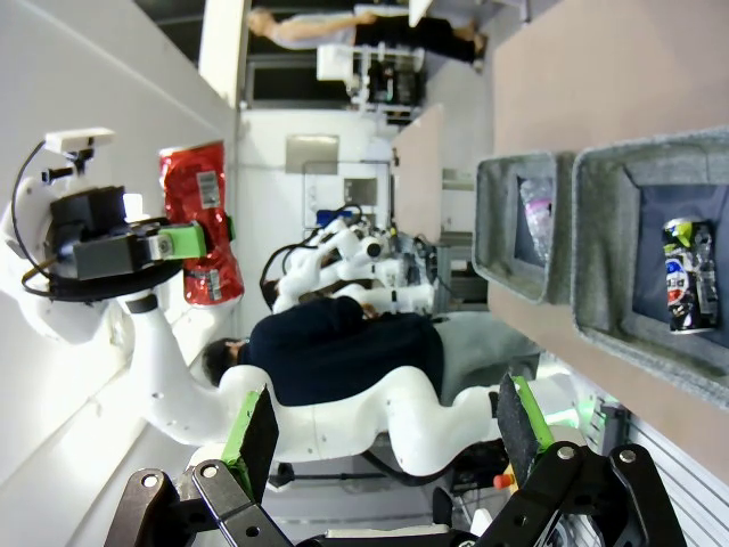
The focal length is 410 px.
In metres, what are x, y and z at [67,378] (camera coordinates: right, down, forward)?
(-1.649, 0.528, 1.892)

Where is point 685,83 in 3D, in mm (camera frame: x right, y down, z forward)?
(354, -220, 317)

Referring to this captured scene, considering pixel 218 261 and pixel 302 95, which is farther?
pixel 302 95

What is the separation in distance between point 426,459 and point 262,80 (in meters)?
6.47

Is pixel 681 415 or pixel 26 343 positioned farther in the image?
pixel 26 343

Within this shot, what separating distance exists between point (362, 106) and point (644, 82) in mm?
4908

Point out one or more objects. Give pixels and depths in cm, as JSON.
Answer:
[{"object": "red can", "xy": [199, 221], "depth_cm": 28.9}, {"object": "dark can", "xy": [687, 277], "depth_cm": 31.5}]

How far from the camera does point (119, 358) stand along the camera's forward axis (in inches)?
99.05

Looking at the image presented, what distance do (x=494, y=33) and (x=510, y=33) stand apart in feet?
0.88

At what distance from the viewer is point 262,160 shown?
591.0 centimetres

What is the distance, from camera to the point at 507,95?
2.532ft

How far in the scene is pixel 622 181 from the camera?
432mm

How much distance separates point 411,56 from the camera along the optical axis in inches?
182.69

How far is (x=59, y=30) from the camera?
4.839ft

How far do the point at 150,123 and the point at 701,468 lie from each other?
12.149ft

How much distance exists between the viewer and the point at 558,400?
2.530 feet

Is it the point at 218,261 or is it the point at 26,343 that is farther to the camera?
the point at 26,343

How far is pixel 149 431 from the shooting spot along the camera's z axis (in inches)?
110.72
